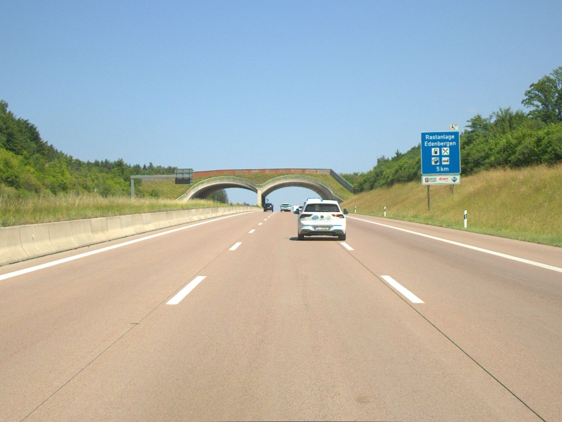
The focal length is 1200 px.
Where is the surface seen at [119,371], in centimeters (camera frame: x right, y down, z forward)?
(-139, 137, 1034)

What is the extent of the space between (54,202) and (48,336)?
19988 millimetres

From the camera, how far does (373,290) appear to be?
19483mm

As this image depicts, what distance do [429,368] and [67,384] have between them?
320 cm

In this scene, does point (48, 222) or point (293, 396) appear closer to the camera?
point (293, 396)

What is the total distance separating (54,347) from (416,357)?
3593 mm

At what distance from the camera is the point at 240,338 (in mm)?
12830

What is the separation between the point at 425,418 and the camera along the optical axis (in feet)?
27.2

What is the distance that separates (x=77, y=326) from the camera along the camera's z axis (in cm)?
1388

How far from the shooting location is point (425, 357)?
11.4 m

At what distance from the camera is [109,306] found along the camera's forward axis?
647 inches

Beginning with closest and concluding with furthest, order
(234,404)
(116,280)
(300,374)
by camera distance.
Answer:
1. (234,404)
2. (300,374)
3. (116,280)

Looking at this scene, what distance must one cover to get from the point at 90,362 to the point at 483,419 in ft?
13.6

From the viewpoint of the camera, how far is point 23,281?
68.8 ft

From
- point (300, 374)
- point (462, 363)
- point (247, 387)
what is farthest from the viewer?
point (462, 363)

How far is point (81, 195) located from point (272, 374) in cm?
2852

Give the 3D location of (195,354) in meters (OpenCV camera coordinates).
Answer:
(-0.81, 1.36, 11.46)

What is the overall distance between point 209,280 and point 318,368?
1104 centimetres

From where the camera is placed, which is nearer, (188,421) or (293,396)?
(188,421)

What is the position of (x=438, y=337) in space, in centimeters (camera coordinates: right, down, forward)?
(170, 136, 1299)

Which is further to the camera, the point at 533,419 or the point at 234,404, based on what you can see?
the point at 234,404

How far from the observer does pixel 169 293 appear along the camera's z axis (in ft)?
61.4

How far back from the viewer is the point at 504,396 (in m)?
9.21
